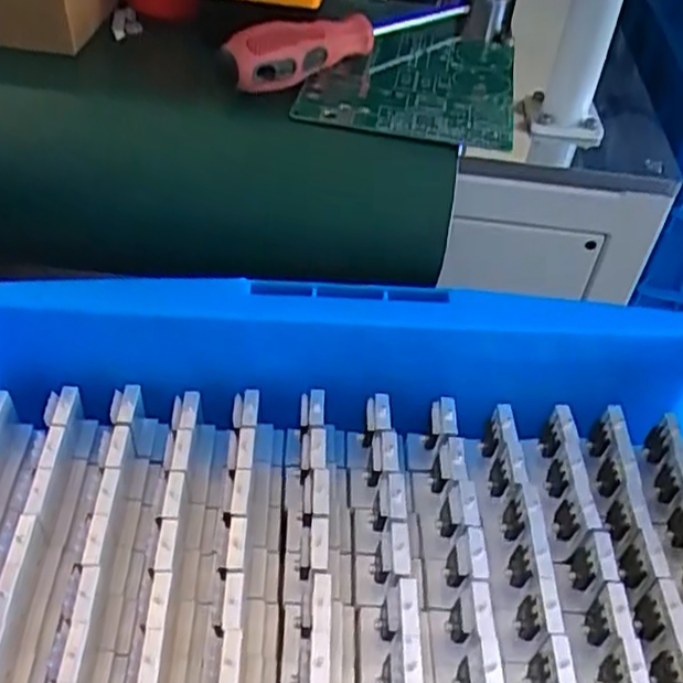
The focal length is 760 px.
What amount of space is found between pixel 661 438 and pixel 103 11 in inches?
16.79

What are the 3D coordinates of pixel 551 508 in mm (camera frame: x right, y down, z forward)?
(111, 88, 406)

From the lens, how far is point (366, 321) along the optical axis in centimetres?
40.2

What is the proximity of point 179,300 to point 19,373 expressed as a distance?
3.79 inches

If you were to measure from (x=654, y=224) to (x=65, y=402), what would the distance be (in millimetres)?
501

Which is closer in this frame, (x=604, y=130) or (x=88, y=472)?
(x=88, y=472)

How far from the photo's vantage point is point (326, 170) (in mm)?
445

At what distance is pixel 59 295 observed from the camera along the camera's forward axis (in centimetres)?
38.7

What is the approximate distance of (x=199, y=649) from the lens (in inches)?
13.44

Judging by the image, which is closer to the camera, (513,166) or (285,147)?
(285,147)

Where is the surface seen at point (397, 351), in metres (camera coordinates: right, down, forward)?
(0.030, 0.005, 0.407)

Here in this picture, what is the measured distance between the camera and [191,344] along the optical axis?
0.40 meters

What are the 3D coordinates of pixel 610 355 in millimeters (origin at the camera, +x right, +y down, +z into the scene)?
(147, 8, 416)

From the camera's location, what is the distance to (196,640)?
0.34m

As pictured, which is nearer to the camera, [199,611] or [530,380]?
[199,611]

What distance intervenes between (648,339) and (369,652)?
0.22 m

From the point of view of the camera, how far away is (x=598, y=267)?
2.316 feet

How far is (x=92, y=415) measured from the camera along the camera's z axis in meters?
0.42

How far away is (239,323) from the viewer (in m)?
0.40

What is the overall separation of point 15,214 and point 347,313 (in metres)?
0.23

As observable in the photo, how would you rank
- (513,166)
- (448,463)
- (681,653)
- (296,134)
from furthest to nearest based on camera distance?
1. (513,166)
2. (296,134)
3. (448,463)
4. (681,653)

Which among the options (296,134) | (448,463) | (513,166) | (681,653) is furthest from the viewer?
(513,166)

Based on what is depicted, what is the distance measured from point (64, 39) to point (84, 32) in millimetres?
23
